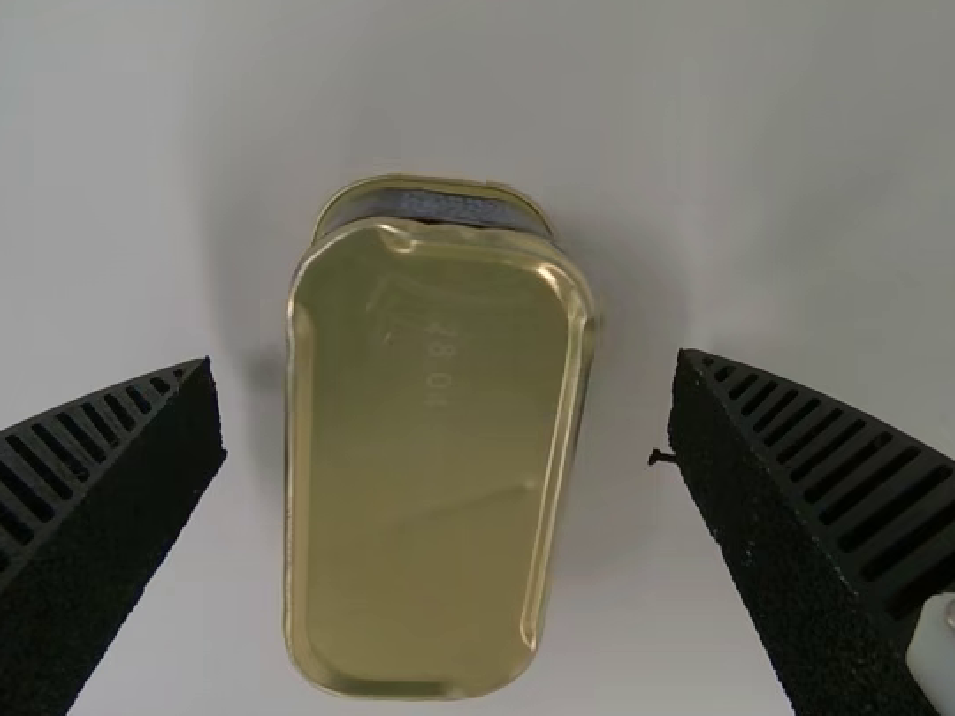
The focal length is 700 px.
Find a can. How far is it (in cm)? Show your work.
Position in the image: (441, 320)
Edges: (287, 433), (575, 441)
Apparent size = sqrt((575 - 287)**2 + (441 - 433)**2) = 288 px
Physical size ~ 5.0 cm
Depth = focal length * physical size / apparent size = 700 * 5.0 / 288 = 12.2 cm
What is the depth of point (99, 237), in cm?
14.9
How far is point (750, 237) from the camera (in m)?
0.161
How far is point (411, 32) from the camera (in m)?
0.140
